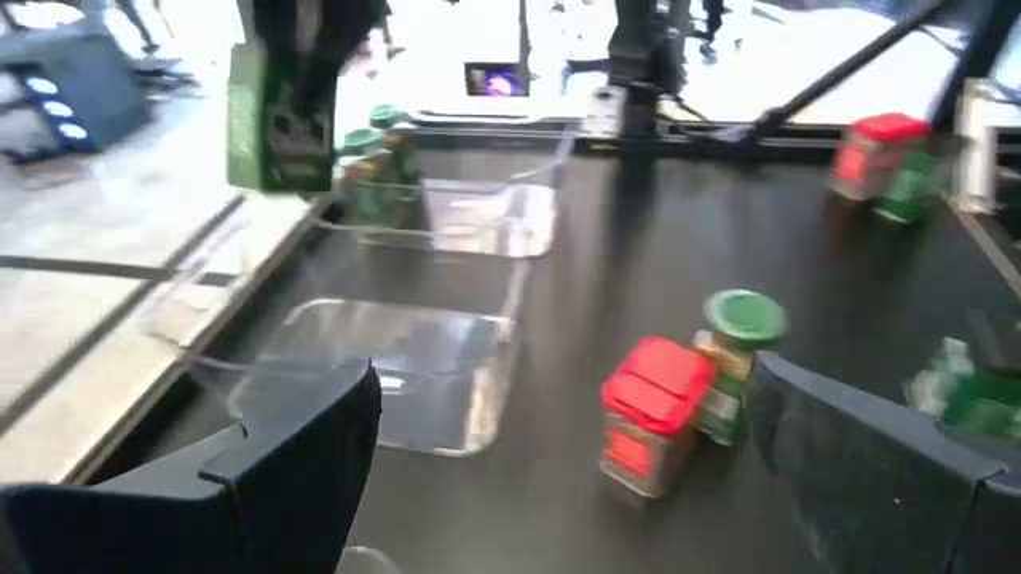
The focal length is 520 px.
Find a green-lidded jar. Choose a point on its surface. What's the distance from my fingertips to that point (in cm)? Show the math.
Where the fingertips would meet: pixel (562, 382), depth ≈ 11.0 cm
Green-lidded jar: pixel (745, 318), depth ≈ 30.8 cm
Forward = object depth - fingertip depth = 30.8 - 11.0 = 19.8 cm
Right of the fingertips ≈ 12.8 cm
Down from the fingertips ≈ -0.4 cm
Straight-line distance = sqrt(forward^2 + right^2 + down^2) = sqrt(19.8^2 + 12.8^2 + (-0.4)^2) = 23.6 cm
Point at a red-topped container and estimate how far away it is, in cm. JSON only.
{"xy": [658, 385], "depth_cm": 30.6}
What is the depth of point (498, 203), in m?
0.626
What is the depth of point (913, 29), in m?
0.551
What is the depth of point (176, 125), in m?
3.073
